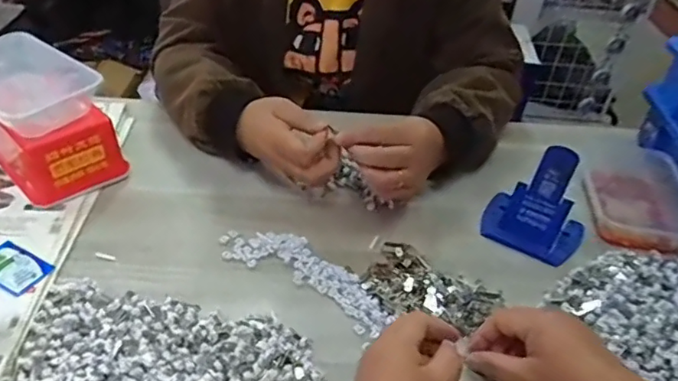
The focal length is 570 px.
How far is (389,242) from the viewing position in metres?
0.611

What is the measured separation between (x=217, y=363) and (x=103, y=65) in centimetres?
157.8

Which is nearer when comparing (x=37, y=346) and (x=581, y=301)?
(x=37, y=346)

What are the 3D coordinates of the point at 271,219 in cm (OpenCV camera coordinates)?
(-7.5, 3.3, 62.8)

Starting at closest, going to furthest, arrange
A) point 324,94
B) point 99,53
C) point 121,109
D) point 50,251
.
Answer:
point 50,251 → point 121,109 → point 324,94 → point 99,53

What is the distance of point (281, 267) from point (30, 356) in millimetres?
237

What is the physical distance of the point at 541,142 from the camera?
2.499 feet

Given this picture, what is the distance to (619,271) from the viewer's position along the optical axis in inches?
23.19

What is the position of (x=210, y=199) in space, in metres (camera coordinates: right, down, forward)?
(-0.147, 0.010, 0.646)

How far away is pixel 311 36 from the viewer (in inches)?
33.07

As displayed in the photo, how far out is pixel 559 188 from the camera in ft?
1.994

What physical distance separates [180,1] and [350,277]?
0.477 m

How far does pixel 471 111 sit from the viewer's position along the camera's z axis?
0.670 metres

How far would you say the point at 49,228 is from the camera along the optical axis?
57.1 centimetres

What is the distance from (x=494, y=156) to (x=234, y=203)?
31.8 centimetres

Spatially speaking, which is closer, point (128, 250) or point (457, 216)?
point (128, 250)

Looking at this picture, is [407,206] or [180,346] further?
[407,206]

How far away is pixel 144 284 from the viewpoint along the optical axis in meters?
0.527

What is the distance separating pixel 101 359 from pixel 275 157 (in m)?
0.272

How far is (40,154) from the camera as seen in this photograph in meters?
0.565

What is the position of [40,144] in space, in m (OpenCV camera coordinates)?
(-0.303, -0.047, 0.562)

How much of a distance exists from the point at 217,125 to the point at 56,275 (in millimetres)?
248

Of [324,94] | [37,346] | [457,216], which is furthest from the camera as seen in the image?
[324,94]
